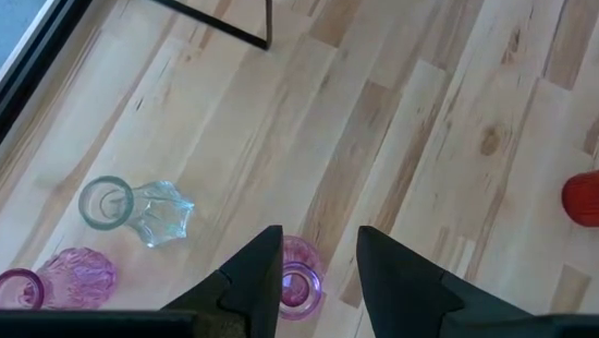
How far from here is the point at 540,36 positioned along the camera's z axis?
423mm

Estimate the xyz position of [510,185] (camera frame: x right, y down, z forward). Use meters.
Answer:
(0.229, 0.019, 0.384)

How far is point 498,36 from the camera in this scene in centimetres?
41.9

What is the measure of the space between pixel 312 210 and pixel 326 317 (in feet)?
0.35

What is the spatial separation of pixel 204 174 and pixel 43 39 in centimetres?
22.2

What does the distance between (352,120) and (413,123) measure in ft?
0.22

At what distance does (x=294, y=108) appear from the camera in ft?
1.27

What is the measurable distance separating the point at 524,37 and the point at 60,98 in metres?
0.53

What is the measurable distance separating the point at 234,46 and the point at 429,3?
23.5 cm

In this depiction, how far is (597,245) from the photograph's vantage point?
376mm

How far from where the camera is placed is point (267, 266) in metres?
0.08

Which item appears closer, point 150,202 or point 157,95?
point 150,202

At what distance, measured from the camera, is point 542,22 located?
0.43 metres

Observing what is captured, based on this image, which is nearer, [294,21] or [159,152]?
[159,152]

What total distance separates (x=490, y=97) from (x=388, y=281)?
392mm

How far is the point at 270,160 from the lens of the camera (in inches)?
14.71

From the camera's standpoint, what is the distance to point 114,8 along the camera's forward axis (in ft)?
1.30

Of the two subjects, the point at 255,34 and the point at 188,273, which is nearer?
the point at 188,273

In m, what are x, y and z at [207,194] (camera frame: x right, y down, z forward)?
(-0.095, 0.027, 0.363)

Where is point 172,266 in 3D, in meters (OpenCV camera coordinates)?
(-0.127, 0.098, 0.346)

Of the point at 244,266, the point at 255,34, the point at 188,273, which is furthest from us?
the point at 255,34

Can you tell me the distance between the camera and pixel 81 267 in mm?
293

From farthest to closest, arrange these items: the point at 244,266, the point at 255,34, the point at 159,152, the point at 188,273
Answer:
the point at 255,34 → the point at 159,152 → the point at 188,273 → the point at 244,266
